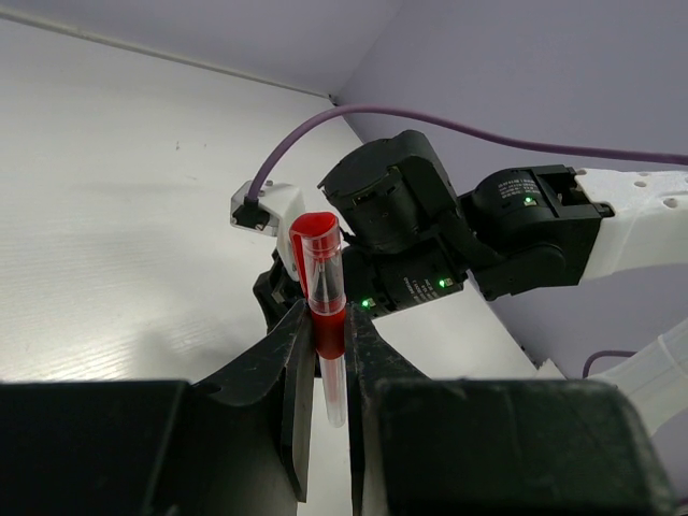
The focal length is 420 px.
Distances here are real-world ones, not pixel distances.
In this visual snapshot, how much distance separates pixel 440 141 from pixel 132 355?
0.707m

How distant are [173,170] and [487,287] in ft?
1.272

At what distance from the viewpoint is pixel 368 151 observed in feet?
0.861

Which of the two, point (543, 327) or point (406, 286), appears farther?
point (543, 327)

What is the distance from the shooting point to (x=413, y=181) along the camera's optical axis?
245 millimetres

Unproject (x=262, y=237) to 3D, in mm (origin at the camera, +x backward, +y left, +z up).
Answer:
(-515, 103, 33)

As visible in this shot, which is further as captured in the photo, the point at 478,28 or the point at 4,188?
the point at 478,28

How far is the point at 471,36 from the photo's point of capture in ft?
2.557

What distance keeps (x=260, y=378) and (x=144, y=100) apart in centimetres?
56.8

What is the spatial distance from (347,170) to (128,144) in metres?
0.335

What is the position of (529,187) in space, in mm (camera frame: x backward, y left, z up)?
(-271, -118, 50)

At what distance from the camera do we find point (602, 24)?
2.144 feet

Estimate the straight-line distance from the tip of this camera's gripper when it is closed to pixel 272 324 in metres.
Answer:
0.190

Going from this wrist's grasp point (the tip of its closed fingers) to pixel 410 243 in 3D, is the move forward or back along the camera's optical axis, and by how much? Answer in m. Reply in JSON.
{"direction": "forward", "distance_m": 0.119}

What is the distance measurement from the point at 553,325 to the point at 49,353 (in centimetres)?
76.6

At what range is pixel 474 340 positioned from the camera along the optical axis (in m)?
0.674

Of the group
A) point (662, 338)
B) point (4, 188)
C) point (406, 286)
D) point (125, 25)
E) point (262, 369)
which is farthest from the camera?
point (125, 25)

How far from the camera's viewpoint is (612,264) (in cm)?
26.8

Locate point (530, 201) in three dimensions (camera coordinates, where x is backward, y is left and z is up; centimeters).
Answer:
(-26.1, -11.4, 3.9)

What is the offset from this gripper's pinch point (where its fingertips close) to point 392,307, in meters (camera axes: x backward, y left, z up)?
(-0.158, -0.039, -0.016)

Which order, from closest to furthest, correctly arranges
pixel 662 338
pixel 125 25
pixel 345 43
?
1. pixel 662 338
2. pixel 125 25
3. pixel 345 43

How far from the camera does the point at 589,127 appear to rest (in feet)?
2.254

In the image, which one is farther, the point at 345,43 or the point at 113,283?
the point at 345,43

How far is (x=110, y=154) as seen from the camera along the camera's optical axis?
44.7 centimetres

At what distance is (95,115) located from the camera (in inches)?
18.43

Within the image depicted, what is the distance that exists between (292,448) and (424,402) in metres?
0.058

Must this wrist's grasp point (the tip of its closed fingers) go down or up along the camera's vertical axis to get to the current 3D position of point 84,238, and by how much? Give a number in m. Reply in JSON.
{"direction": "up", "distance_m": 0.039}
